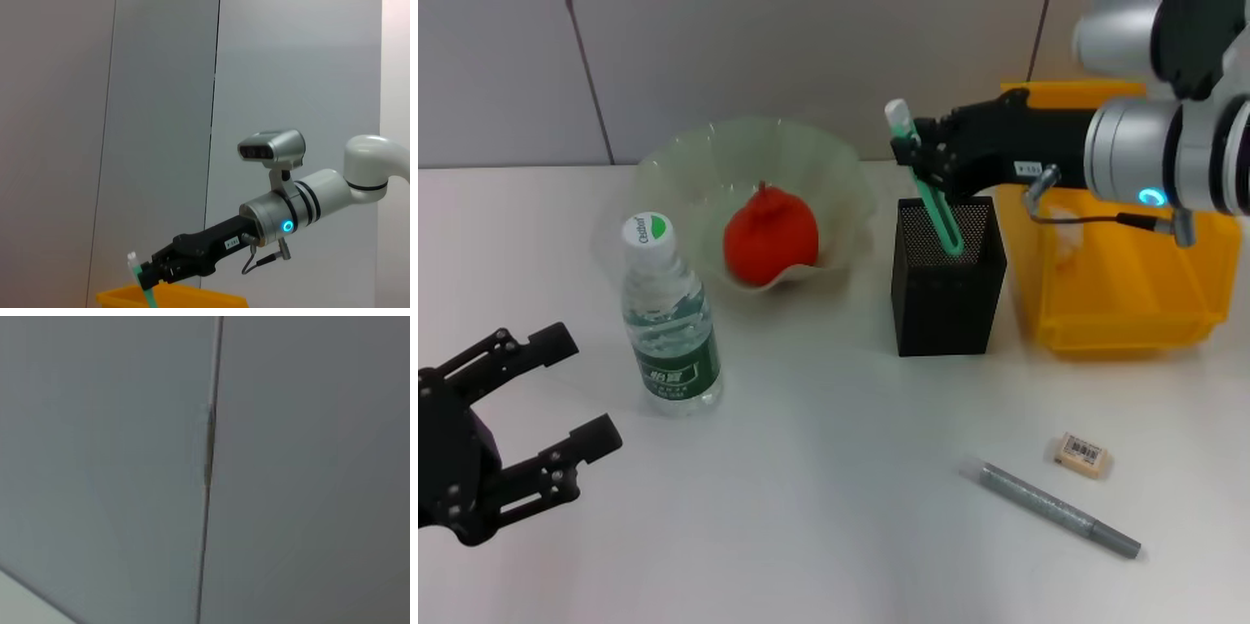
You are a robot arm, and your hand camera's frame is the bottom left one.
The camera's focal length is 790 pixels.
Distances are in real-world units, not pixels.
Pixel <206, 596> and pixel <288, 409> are 14.6 centimeters apart.
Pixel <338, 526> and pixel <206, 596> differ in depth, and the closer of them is pixel <338, 526>.
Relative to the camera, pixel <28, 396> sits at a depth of 62.0 centimeters.
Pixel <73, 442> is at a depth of 58.6 centimeters.
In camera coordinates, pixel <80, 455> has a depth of 58.4 centimeters.
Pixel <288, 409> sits 43.1 centimeters from the camera.
